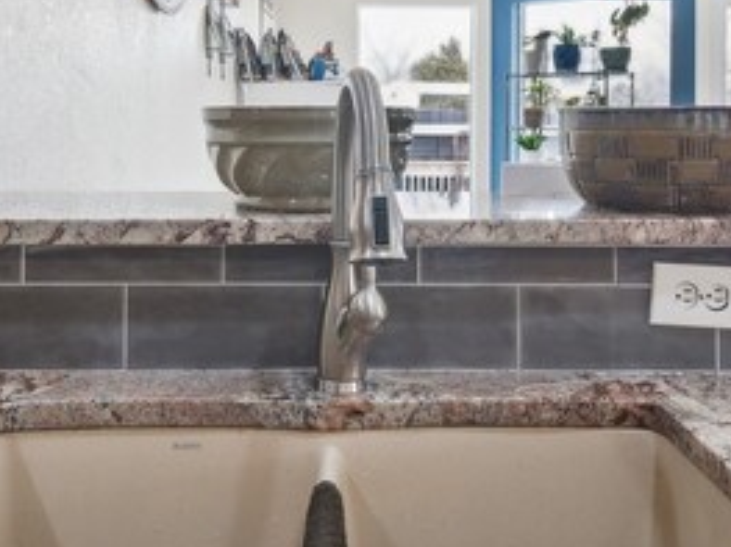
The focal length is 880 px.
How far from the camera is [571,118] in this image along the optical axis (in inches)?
43.0

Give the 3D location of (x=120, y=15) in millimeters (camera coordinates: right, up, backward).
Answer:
(-566, 600, -1971)

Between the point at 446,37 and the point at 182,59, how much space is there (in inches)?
163

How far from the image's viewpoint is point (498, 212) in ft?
3.49

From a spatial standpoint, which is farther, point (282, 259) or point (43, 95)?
point (43, 95)

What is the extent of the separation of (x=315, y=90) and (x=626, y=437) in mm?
3057

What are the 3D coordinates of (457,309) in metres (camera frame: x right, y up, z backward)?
(0.10, -0.04, -1.01)

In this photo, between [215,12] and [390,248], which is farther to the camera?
[215,12]

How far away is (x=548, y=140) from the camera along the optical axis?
234 inches

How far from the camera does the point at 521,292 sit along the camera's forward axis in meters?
1.00

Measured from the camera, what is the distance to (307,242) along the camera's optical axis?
3.20 feet

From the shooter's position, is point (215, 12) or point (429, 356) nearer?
point (429, 356)

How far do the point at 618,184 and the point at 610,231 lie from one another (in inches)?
4.1

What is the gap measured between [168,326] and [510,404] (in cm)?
38

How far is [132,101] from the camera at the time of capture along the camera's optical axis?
210 cm

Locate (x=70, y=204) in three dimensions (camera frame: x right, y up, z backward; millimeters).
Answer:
(-383, 95, -1148)

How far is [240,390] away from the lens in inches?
37.2

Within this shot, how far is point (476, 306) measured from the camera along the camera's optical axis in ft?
3.30

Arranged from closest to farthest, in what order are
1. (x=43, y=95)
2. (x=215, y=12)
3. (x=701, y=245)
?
(x=701, y=245) → (x=43, y=95) → (x=215, y=12)

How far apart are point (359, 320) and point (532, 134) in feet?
17.3

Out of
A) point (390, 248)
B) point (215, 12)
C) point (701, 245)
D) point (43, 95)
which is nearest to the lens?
point (390, 248)

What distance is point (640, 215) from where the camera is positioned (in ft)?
3.40

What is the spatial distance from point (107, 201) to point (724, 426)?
809mm
